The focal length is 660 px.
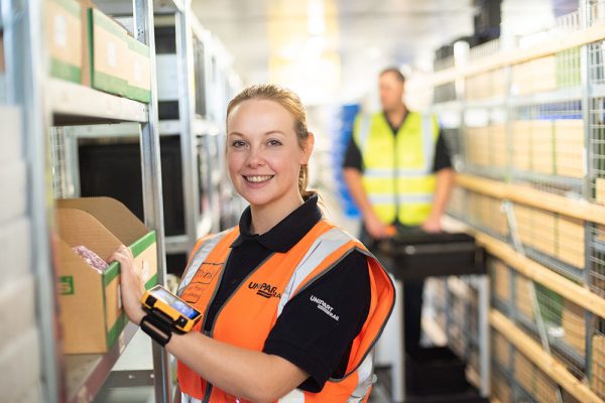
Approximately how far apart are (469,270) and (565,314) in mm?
1116

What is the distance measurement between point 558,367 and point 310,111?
1546 centimetres

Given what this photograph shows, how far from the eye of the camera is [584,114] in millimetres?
2746

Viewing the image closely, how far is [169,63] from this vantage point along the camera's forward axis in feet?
10.0

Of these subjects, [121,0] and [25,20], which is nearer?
[25,20]

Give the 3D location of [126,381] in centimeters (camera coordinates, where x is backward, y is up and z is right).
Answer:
(-213, -58, -57)

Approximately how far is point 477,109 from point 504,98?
75 centimetres

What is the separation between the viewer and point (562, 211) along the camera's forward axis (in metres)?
3.06

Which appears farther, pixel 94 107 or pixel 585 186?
pixel 585 186

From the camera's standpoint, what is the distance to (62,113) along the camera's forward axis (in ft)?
3.86

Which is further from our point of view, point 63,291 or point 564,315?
point 564,315

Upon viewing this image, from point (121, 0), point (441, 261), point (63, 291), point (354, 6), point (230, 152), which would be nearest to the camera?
point (63, 291)

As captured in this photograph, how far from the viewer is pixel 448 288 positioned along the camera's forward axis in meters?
5.37

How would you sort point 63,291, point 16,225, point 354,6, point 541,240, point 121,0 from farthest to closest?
1. point 354,6
2. point 541,240
3. point 121,0
4. point 63,291
5. point 16,225

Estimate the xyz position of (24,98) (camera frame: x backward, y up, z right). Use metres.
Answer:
(-1.04, 0.16, -0.44)

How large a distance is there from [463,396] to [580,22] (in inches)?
97.5

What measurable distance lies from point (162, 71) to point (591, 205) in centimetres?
199

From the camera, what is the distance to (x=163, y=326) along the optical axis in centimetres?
153

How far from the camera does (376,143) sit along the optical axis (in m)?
4.91

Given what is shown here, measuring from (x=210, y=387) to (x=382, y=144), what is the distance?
3322 mm

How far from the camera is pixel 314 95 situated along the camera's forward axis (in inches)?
496

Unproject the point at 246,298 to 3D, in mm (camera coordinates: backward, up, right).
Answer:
(-1801, -267, -153)

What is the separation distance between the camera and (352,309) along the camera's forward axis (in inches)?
68.7
